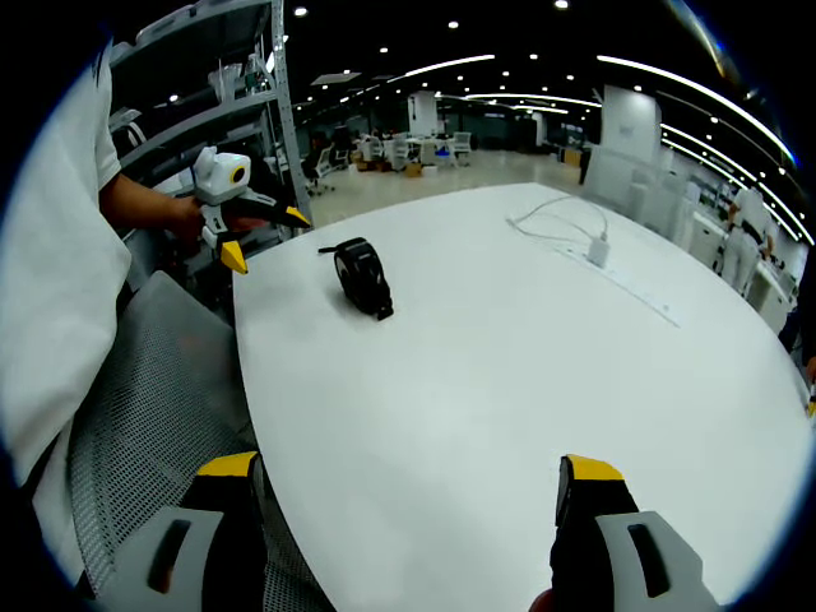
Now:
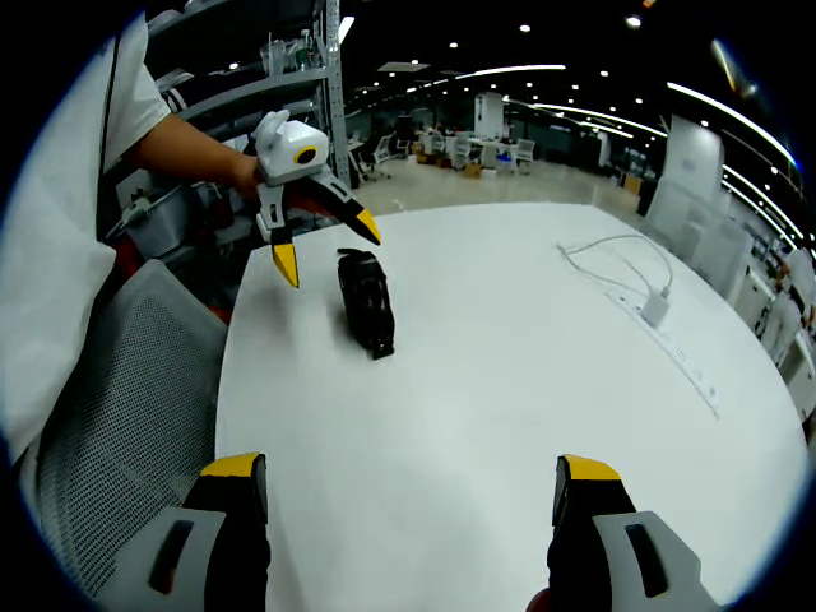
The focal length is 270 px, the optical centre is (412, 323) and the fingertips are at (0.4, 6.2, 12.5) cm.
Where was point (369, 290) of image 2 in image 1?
[368, 263]
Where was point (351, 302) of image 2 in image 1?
[351, 280]
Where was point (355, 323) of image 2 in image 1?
[356, 296]
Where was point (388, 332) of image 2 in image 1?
[386, 298]
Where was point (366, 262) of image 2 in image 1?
[358, 244]
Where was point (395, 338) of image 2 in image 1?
[393, 302]
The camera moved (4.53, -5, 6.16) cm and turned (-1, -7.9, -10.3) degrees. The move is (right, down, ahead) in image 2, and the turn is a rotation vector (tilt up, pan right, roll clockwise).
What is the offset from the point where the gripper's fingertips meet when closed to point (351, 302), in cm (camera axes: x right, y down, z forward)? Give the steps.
Match in image 1: (351, 280)
Lens distortion: small
Without the rotation = (351, 280) rotated by (1, 7.9, 10.3) degrees = (398, 269)
Shift in x = 398 - 351 = 47 px
Pixels from centre = 398 - 412 = -14 px
Depth = (focal length × move right - pixels from centre × move ahead) / shift = (270 × 4.53 - (-14) × 6.16) / 47 = (1223.1 - (-86.24)) / 47 = 1309.34 / 47 = 27.9 cm
Right of the camera = (x - centre x) × depth / focal length = (351 - 412) × 27.9 / 270 = -6.3 cm
Down from the camera = (y - centre y) × depth / focal length = (302 - 323) × 27.9 / 270 = -2.2 cm
Offset = (right, down, depth) - fingertips = (-6.3, -2.2, 27.9) - (0.4, 6.2, 12.5) = (-6.7, -8.4, 15.4) cm
Between the fingers? no
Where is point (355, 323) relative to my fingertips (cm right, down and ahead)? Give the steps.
Match in image 1: (356, 296)
Lens distortion: small
Without the rotation = (356, 296) rotated by (1, 7.9, 10.3) degrees = (400, 286)
Shift in x = 400 - 355 = 45 px
Pixels from centre = 400 - 412 = -12 px
Depth = (focal length × move right - pixels from centre × move ahead) / shift = (270 × 4.53 - (-12) × 6.16) / 45 = (1223.1 - (-73.92)) / 45 = 1297.02 / 45 = 28.8 cm
Right of the camera ≈ -6.2 cm
Down from the camera ≈ -0.1 cm
Offset = (right, down, depth) - fingertips = (-6.2, -0.1, 28.8) - (0.4, 6.2, 12.5) = (-6.6, -6.3, 16.3) cm
Between the fingers? no
